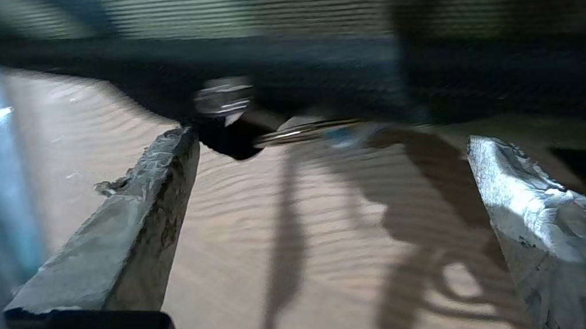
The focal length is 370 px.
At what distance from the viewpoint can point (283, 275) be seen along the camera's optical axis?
28.1 centimetres

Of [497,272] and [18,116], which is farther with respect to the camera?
[18,116]

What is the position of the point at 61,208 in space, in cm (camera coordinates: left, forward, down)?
(26.3, 42.7, 5.0)

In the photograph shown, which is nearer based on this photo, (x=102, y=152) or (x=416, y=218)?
(x=416, y=218)

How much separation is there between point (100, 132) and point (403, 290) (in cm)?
30.3

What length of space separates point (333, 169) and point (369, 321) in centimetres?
10.7

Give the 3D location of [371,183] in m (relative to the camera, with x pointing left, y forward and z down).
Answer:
(-0.049, 0.227, 0.011)

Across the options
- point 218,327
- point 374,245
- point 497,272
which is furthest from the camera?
point 218,327

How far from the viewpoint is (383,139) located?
21.7 centimetres

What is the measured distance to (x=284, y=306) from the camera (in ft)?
0.94

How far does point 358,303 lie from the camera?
0.827 ft

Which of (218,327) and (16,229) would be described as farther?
(16,229)

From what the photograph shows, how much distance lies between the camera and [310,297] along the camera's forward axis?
0.893ft

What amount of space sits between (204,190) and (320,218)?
0.10 metres

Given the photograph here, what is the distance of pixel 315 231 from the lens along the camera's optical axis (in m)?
0.26

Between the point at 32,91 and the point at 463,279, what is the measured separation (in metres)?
0.45

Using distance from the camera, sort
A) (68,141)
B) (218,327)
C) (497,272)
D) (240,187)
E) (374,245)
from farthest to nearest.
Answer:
1. (68,141)
2. (218,327)
3. (240,187)
4. (374,245)
5. (497,272)

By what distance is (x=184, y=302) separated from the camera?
35.1 cm

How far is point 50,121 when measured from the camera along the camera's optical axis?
15.69 inches

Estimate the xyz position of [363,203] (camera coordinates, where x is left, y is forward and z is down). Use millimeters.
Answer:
(-45, 233, 25)

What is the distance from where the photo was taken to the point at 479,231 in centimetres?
20.1

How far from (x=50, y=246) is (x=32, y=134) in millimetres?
133

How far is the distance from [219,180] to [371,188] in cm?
12.3
